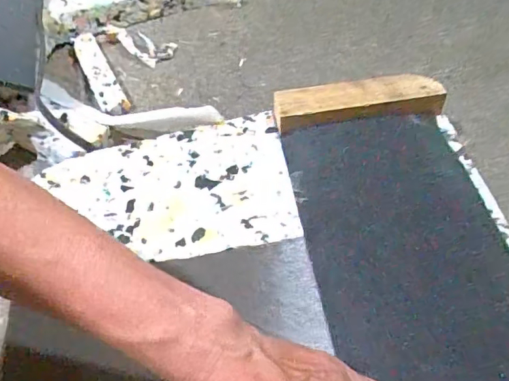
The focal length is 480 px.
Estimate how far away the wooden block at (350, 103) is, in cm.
49.8
